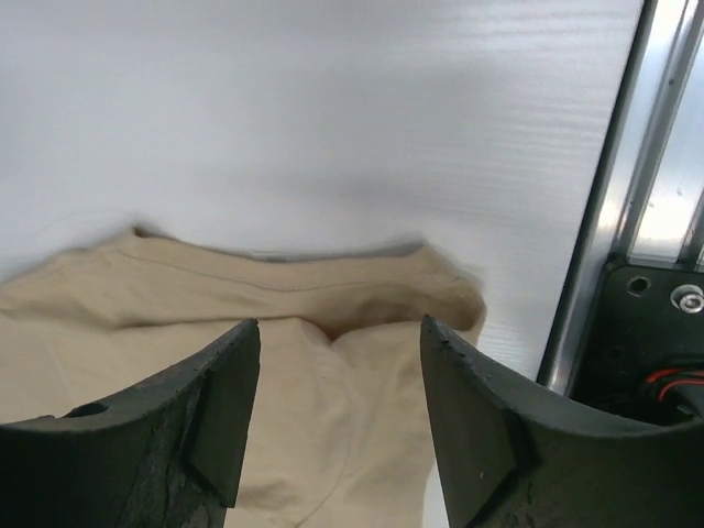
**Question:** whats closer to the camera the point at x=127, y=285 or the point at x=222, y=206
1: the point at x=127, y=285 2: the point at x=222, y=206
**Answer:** 2

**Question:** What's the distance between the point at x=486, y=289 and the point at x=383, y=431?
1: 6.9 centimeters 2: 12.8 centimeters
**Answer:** 2

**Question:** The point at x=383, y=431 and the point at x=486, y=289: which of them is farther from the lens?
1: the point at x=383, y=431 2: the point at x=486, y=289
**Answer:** 1

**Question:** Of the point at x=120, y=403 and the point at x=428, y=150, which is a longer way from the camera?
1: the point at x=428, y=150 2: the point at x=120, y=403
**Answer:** 1

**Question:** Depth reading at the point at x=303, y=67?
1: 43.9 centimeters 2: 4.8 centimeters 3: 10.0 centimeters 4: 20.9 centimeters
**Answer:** 4

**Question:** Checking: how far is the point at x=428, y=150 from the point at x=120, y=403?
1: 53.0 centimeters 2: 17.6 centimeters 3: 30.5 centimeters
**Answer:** 2

